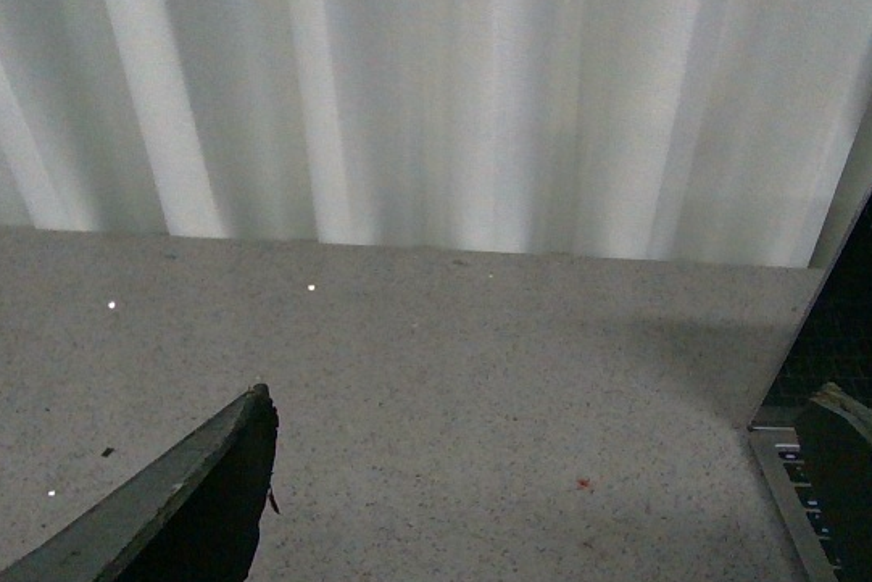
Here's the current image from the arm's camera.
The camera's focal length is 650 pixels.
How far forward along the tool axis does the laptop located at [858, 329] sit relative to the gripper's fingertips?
Looks like 234 mm.
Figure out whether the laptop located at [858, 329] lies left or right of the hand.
Right, I think.
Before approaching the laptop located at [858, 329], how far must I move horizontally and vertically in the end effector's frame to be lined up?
It's 217 mm right and 149 mm down in the gripper's frame.
